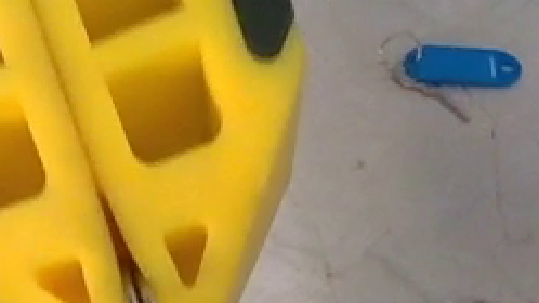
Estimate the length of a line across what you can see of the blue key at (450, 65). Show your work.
Physical span ≈ 5.1 cm
Edges: (401, 63), (520, 68)
Span in pixels = √((520 − 401)² + (68 − 63)²) = 119 px
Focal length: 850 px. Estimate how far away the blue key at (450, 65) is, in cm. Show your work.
Distance = focal length × physical span / span in pixels = 850 × 5.1 / 119 = 36.4 cm
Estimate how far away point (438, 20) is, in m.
0.383
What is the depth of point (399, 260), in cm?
31.0
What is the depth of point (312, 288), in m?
0.305
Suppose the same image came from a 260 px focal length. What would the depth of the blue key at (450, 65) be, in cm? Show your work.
Distance = focal length × physical span / span in pixels = 260 × 5.1 / 119 = 11.1 cm
